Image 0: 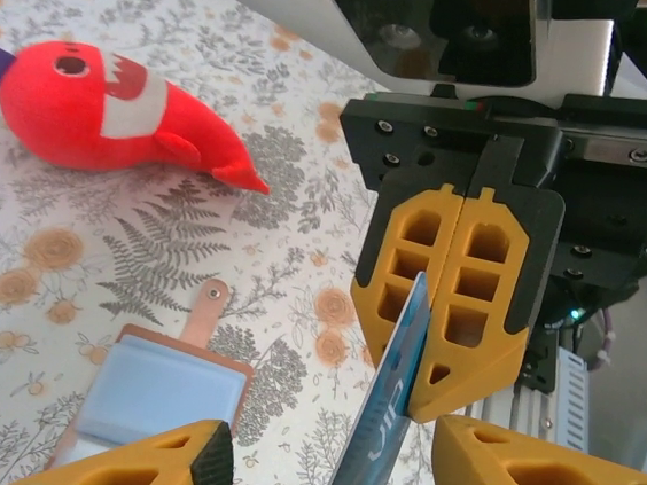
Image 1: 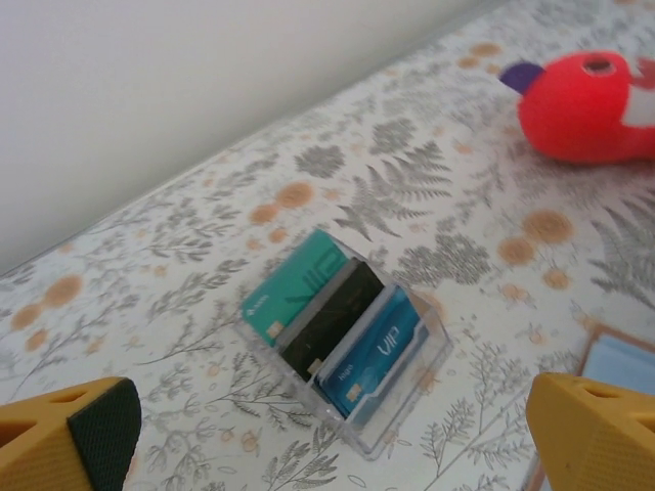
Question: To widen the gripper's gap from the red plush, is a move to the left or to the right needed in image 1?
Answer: left

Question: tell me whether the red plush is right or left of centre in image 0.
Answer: left

